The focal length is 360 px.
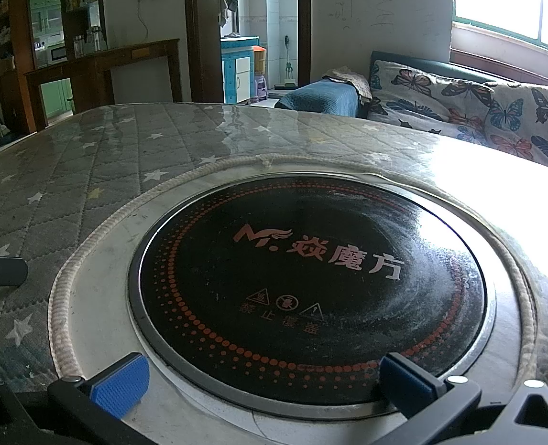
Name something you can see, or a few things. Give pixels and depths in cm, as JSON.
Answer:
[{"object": "round black cooktop", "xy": [312, 286], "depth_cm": 20.0}]

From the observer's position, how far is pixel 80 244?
234 mm

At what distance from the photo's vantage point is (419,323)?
17.4cm

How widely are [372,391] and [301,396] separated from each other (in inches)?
1.25

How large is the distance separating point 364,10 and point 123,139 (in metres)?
1.787

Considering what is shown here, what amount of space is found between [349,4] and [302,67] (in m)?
0.491

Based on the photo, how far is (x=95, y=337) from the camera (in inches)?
6.45

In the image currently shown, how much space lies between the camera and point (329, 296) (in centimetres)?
19.3

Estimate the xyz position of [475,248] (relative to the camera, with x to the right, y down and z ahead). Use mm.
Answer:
(149, 15, 233)

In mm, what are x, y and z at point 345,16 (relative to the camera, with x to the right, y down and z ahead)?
(401, -1183, 1742)

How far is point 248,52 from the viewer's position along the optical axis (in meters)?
3.283

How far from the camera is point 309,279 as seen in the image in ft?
0.675

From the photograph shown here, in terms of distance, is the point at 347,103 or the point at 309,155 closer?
the point at 309,155

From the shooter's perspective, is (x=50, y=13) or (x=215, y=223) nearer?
(x=215, y=223)

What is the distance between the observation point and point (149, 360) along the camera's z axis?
0.153 metres

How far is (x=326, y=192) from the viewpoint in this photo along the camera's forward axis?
0.988 feet

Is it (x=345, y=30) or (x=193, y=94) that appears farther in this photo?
(x=193, y=94)

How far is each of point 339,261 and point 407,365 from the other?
0.381 feet
